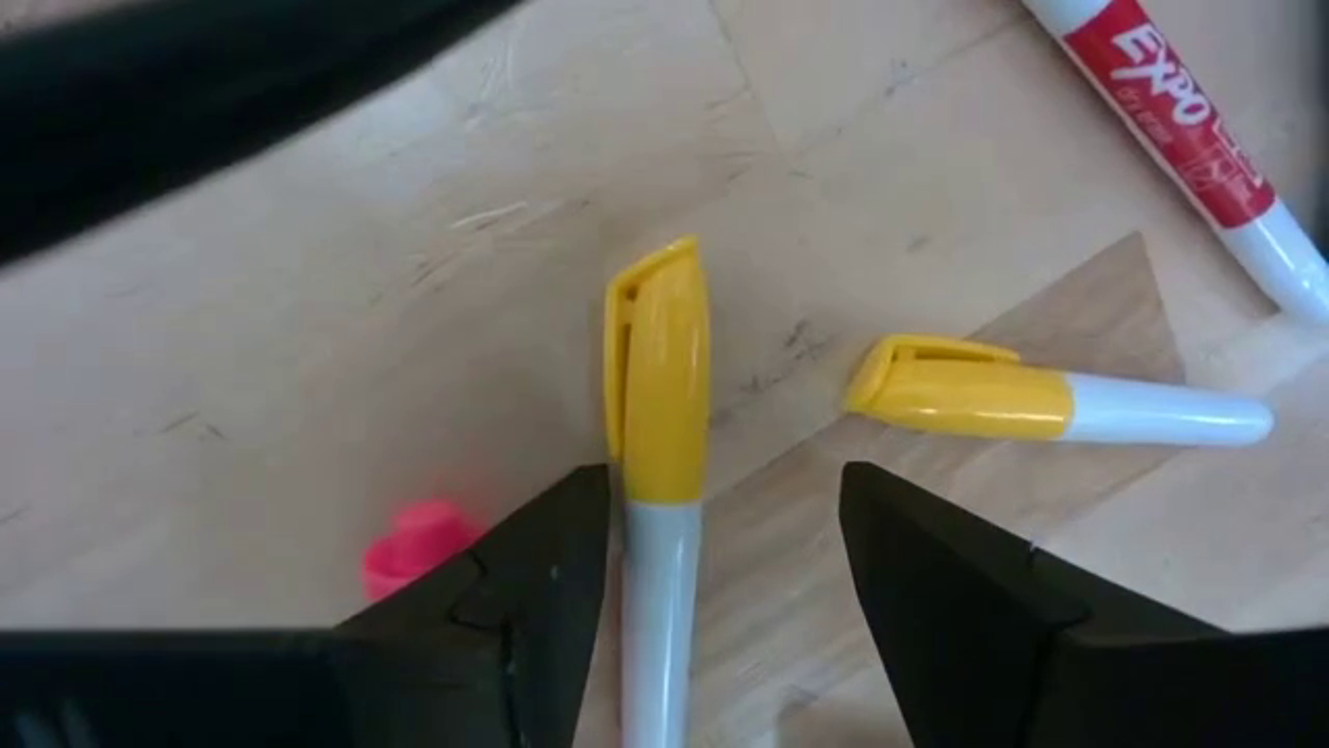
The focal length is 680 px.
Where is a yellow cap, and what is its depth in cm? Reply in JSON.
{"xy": [947, 385], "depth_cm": 10.7}
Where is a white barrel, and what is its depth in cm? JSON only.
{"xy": [661, 522], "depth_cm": 10.0}
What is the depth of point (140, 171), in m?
0.085
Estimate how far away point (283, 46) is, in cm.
8.6
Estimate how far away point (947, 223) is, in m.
0.111
